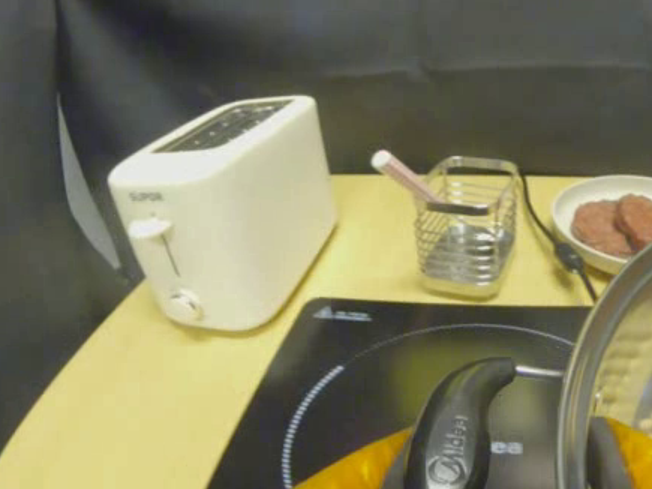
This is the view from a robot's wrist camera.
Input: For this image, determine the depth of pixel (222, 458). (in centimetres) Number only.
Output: 26.4
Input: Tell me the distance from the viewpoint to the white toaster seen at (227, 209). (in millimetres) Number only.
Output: 380
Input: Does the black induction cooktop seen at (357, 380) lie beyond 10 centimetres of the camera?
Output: Yes
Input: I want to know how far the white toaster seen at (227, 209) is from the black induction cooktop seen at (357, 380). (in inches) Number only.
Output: 7.1
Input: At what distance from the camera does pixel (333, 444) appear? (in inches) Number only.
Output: 10.2
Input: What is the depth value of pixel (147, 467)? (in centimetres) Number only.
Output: 31.7
